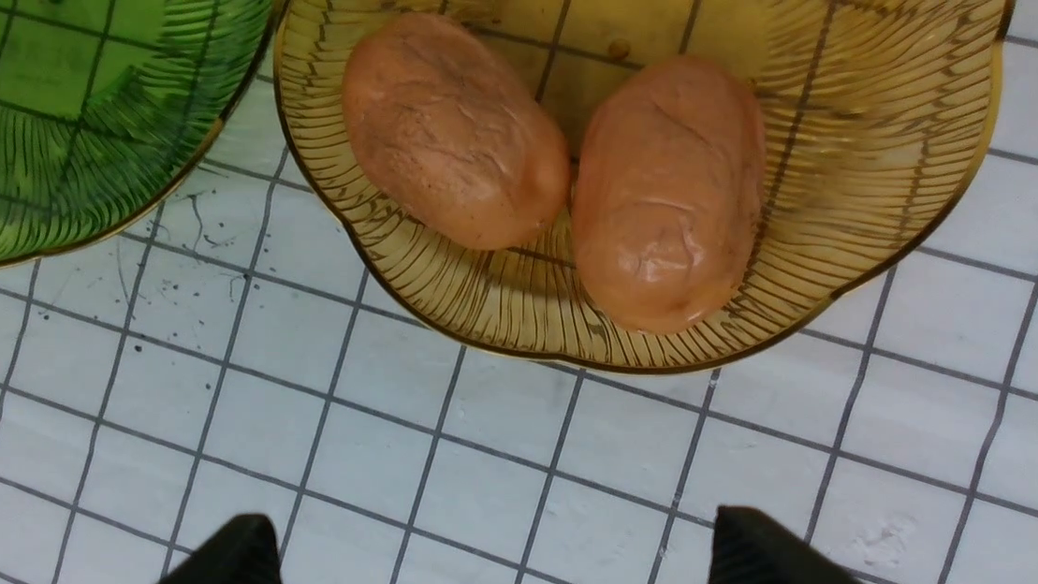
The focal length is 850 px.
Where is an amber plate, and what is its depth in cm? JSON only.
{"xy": [870, 73], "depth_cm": 31.3}
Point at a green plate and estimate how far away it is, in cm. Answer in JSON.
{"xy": [38, 109], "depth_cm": 37.9}
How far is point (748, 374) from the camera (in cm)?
32.3
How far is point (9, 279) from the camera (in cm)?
38.0
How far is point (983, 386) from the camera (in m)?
0.308
